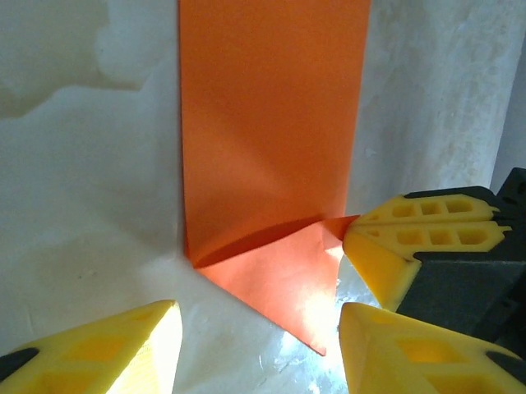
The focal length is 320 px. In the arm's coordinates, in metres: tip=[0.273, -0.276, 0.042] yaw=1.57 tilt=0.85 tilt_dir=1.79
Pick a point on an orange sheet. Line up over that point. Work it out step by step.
Orange sheet: at (271, 67)
Going straight down, the gripper lands at: (200, 282)
Gap right in the picture ~ 0.032 m
Gap up in the picture ~ 0.071 m
Picture right, in the arm's axes = (cos(yaw), sin(yaw)) = (cos(1.57), sin(1.57)) = (0.001, 1.000)
Picture up, in the arm's axes = (-sin(yaw), cos(yaw)) = (-1.000, 0.001)
Move = gap right * picture right + gap up * picture up = 0.032 * (0.001, 1.000) + 0.071 * (-1.000, 0.001) = (-0.071, 0.032) m
Target = tip + move = (0.273, -0.276) + (-0.071, 0.032) = (0.202, -0.244) m
Length of the move = sqrt((-0.071)**2 + 0.032**2) = 0.078 m
Lined up to begin with (within 0.02 m)? 0.078 >= 0.02, so no
